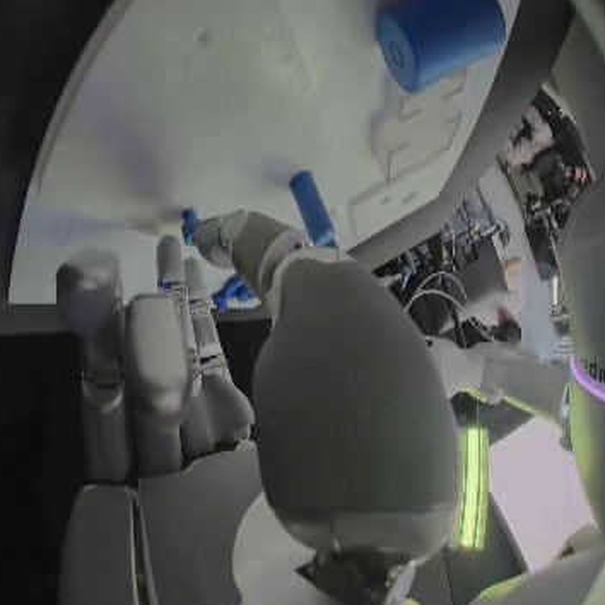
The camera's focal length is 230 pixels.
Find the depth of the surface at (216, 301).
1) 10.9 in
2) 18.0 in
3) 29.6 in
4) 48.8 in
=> 1)
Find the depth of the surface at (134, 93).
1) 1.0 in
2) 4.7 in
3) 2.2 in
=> 3)
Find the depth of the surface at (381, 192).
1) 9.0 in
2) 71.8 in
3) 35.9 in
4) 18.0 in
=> 1)
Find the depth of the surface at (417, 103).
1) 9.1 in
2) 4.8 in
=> 2)
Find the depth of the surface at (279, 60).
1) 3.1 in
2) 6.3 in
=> 1)
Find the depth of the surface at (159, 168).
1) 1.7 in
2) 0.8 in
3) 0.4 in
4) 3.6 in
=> 4)
